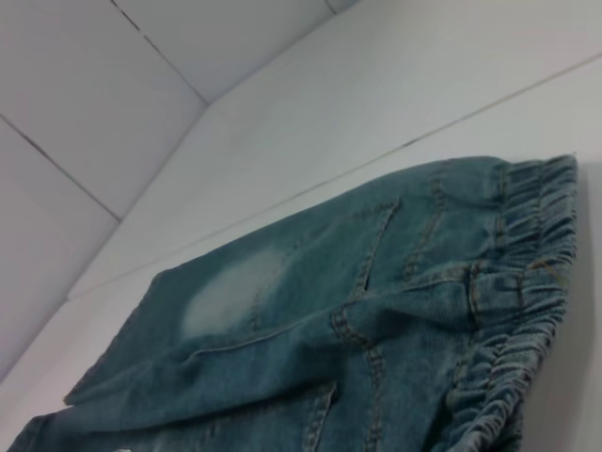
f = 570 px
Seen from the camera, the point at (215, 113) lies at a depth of 120.5 centimeters.
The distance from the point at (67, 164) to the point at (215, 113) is 32.0 centimeters.
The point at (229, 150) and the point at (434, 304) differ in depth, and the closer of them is the point at (434, 304).
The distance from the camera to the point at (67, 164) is 103.5 centimeters.
